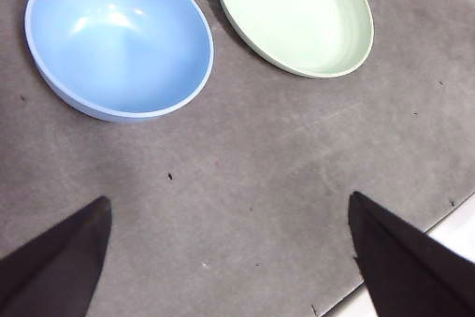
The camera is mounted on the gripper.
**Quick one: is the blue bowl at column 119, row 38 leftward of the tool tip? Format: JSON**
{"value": true}

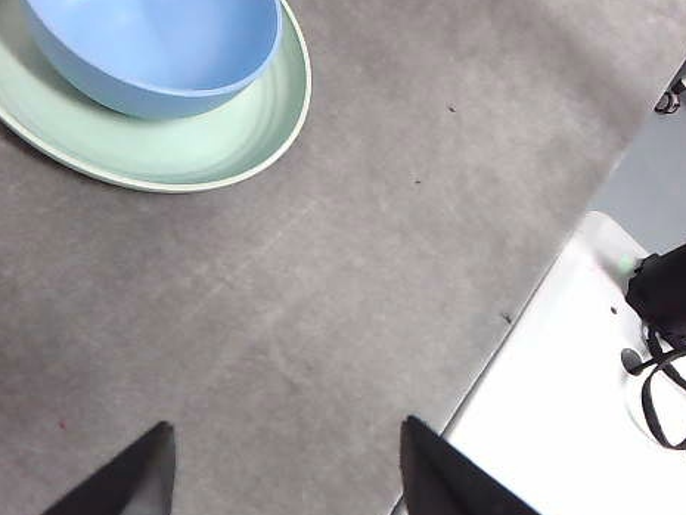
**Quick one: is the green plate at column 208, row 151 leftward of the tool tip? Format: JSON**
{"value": true}

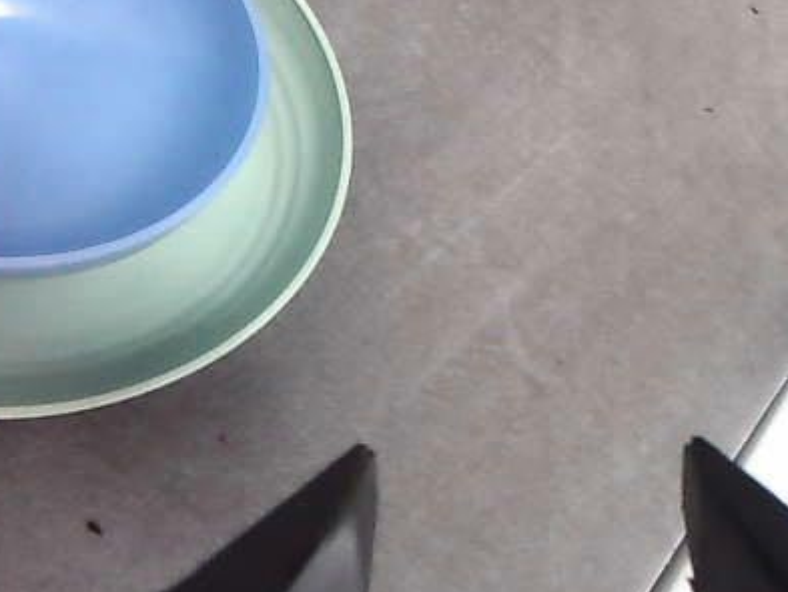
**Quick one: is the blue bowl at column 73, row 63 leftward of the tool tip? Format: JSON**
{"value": true}

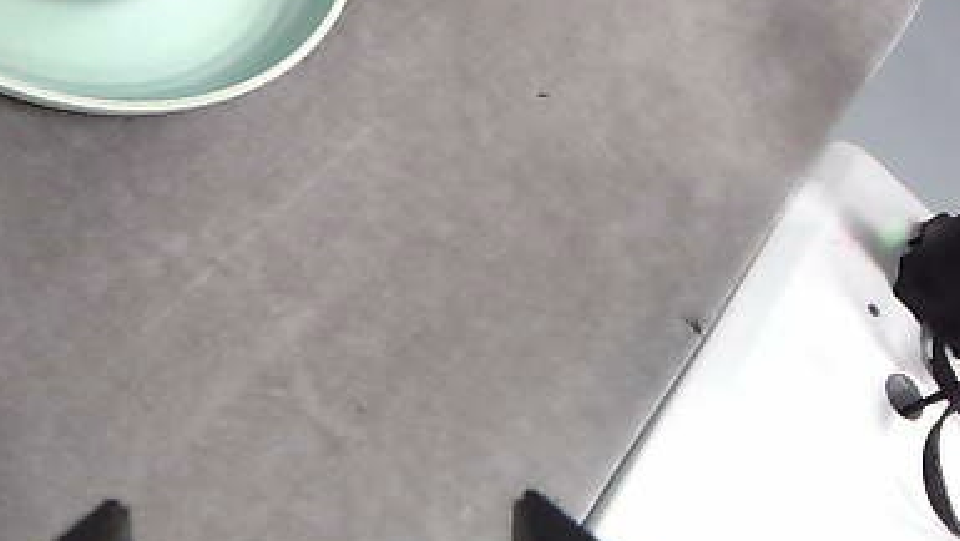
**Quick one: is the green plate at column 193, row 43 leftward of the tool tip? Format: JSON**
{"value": true}

